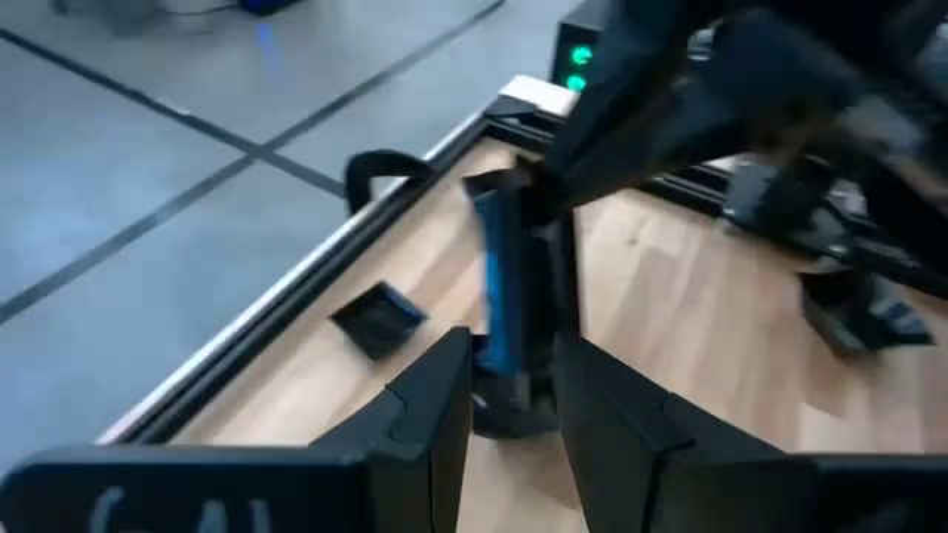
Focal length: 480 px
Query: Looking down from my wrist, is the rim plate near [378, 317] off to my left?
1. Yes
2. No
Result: 1. Yes
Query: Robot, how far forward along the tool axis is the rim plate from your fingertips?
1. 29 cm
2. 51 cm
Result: 1. 29 cm
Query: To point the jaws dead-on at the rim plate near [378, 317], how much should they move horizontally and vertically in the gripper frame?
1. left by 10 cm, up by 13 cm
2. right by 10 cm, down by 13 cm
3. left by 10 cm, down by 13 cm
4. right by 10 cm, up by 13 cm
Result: 3. left by 10 cm, down by 13 cm
